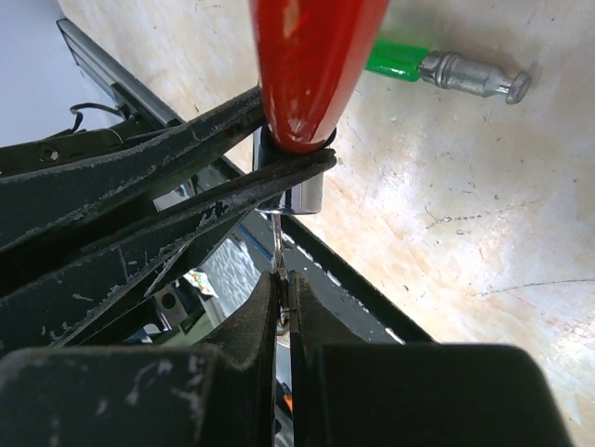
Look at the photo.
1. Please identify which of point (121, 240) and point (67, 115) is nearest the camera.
point (121, 240)
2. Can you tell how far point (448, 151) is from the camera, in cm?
approximately 14.3 centimetres
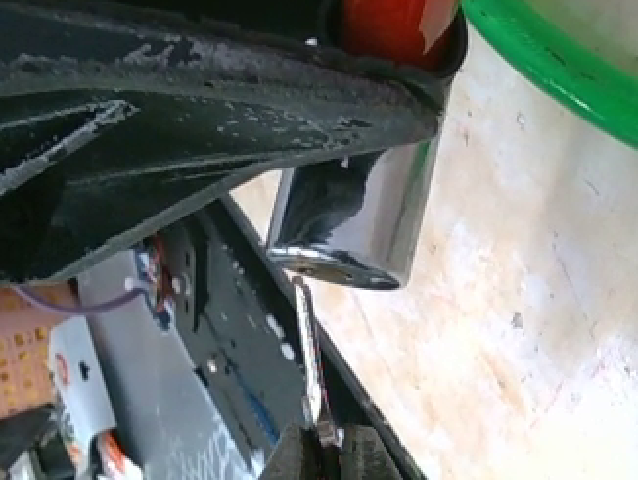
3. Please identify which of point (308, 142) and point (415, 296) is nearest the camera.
point (308, 142)
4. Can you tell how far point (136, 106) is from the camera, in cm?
approximately 9.6 centimetres
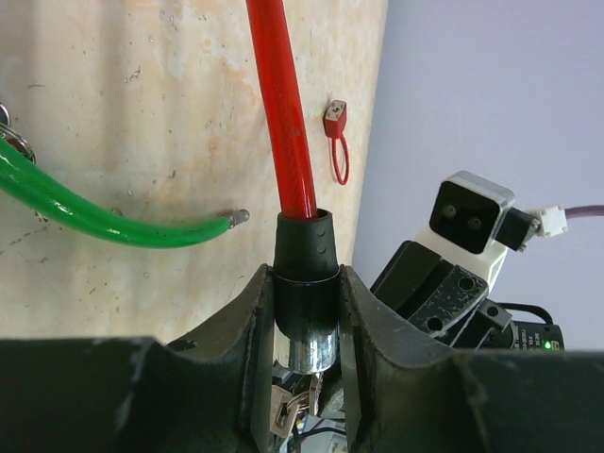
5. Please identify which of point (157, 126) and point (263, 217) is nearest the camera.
point (157, 126)
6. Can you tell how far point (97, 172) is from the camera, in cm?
approximately 15.6 centimetres
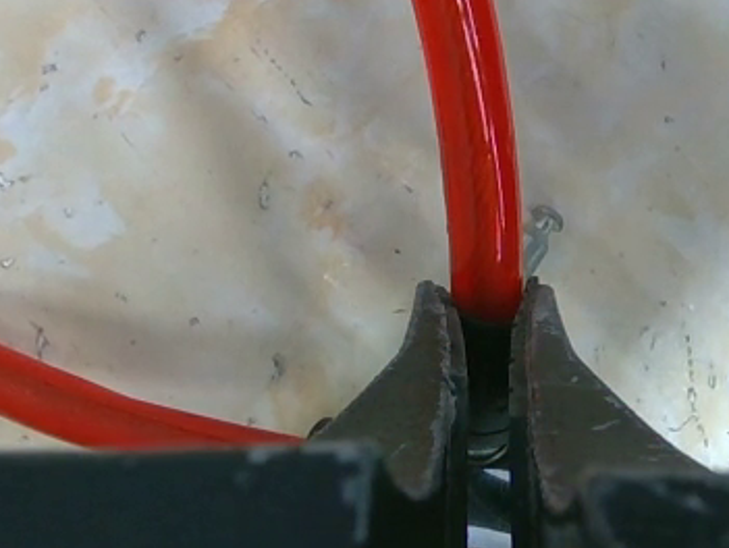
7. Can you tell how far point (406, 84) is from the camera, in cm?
approximately 21.6 centimetres
